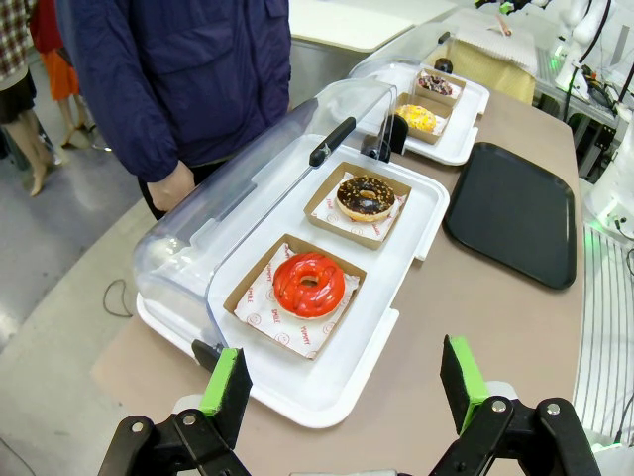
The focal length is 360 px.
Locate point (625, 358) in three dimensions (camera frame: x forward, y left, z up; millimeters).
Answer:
(571, -671, -227)

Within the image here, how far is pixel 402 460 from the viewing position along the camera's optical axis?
35.4cm

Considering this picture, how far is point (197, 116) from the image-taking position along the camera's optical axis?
21.57 inches

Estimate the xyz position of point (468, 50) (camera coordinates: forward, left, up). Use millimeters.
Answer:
(1516, -733, 1052)

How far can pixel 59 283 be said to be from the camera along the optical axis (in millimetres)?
1429

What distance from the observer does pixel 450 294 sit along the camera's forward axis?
497 millimetres

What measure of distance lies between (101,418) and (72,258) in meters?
0.906

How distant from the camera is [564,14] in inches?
53.60

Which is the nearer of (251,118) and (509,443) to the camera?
(509,443)

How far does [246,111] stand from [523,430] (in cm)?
63.7

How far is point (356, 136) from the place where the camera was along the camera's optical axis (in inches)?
25.35

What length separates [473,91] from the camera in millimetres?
850

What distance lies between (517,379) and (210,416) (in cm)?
45.1

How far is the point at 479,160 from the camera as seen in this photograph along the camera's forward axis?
701mm

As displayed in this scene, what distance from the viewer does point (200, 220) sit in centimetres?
34.1

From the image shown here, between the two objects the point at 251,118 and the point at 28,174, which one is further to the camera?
the point at 28,174

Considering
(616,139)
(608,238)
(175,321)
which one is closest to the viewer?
(175,321)

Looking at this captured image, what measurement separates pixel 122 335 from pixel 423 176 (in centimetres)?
55.4

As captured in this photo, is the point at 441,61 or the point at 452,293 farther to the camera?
the point at 441,61

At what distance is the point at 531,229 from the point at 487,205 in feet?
0.315

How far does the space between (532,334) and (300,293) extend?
0.346 meters

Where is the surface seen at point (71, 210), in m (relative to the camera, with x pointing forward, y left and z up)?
(1.763, 1.512, 0.274)

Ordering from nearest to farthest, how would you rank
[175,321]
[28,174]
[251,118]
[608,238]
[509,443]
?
[509,443]
[175,321]
[251,118]
[608,238]
[28,174]
